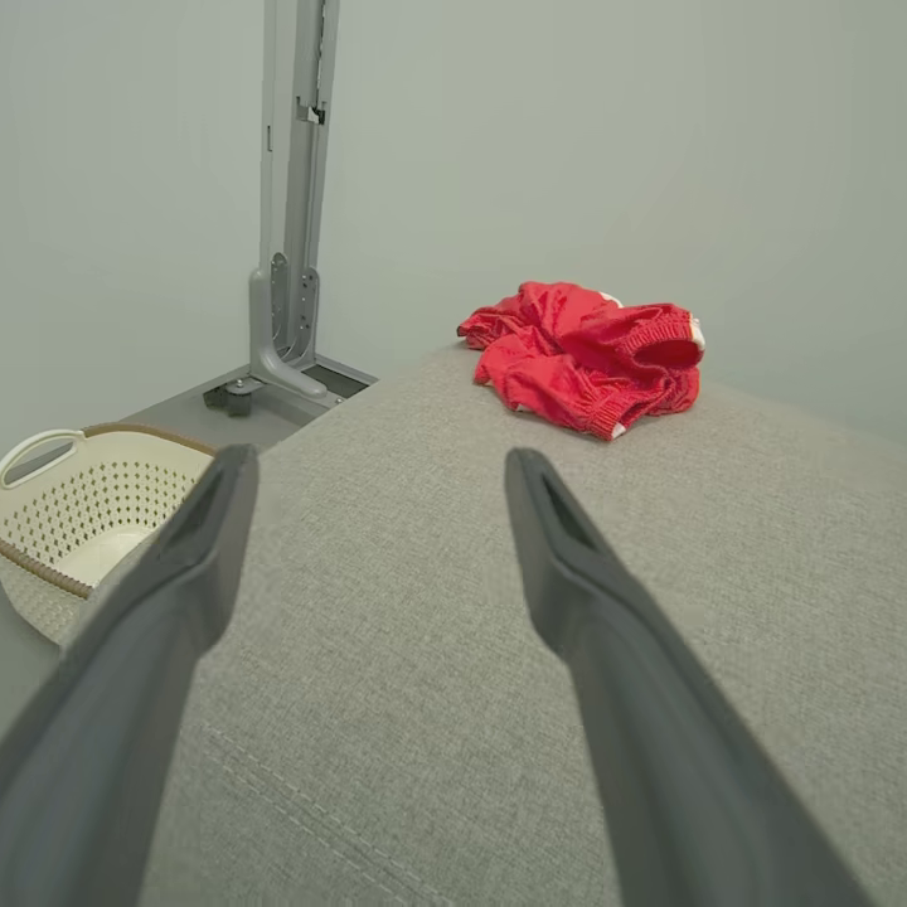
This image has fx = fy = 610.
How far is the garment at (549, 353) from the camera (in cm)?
50.0
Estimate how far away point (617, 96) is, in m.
0.747
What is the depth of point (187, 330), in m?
0.932
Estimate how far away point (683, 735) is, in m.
0.060
